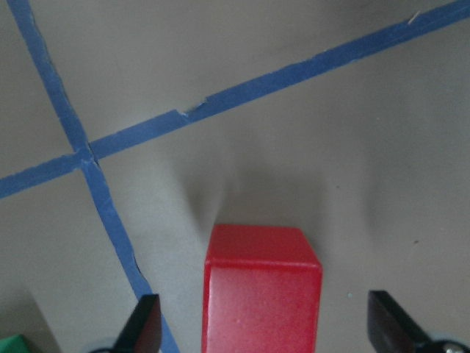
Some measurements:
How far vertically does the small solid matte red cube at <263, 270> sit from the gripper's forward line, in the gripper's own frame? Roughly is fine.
up by 21mm
